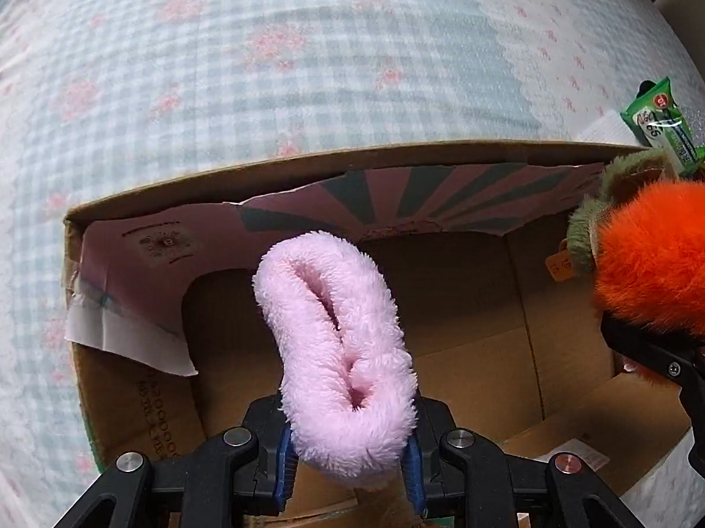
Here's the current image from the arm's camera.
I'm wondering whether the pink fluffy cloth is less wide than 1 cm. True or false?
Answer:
false
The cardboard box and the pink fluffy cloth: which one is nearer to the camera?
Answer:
the pink fluffy cloth
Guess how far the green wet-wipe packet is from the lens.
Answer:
I'd estimate 24.8 cm.
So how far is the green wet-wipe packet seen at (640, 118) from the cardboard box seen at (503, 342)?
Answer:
It comes to 28.3 cm.
